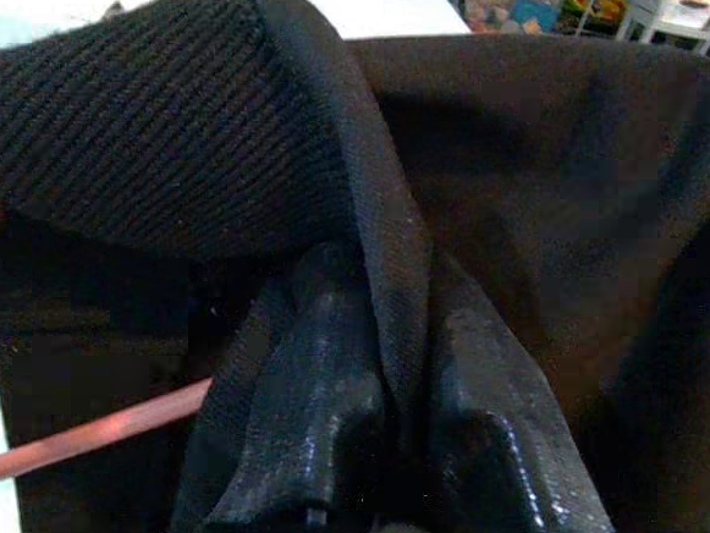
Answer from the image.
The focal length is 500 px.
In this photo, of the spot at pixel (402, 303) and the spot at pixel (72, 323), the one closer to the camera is the spot at pixel (402, 303).
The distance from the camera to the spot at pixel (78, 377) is 10.6 cm.
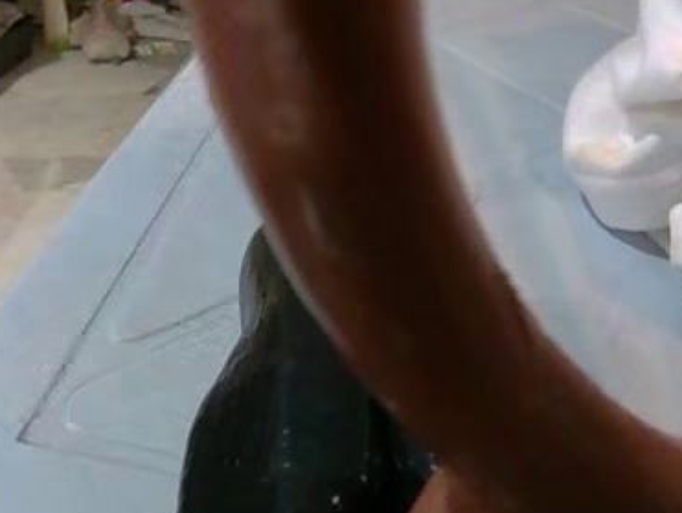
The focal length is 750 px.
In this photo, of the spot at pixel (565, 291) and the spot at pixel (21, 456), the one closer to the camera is the spot at pixel (21, 456).
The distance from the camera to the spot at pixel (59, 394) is 14.7 cm.
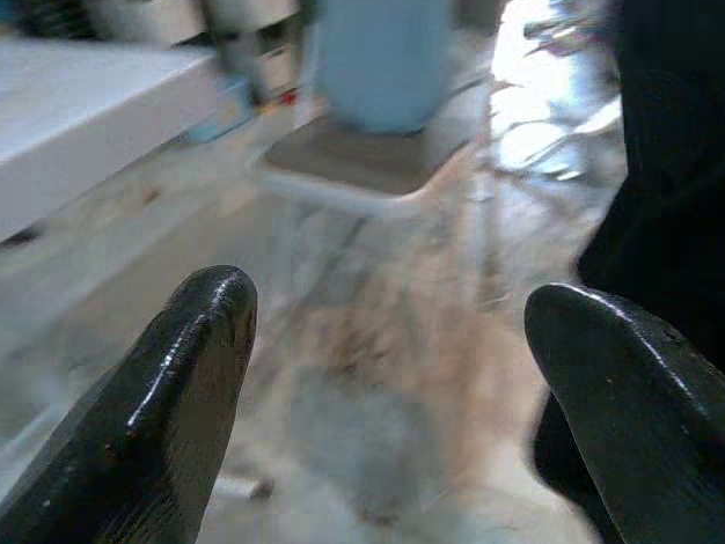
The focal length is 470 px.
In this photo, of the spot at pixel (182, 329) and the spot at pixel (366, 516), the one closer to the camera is the spot at pixel (182, 329).
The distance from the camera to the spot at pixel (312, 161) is 82.2 cm.
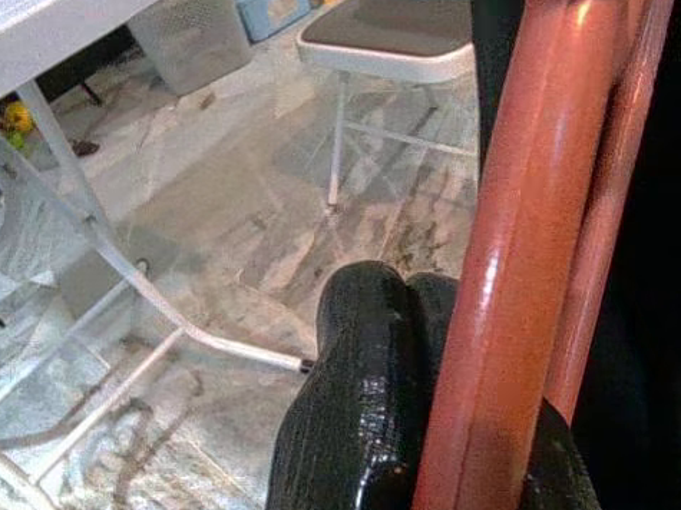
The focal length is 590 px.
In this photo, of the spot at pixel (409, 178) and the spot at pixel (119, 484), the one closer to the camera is the spot at pixel (119, 484).
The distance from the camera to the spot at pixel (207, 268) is 125.8 cm.
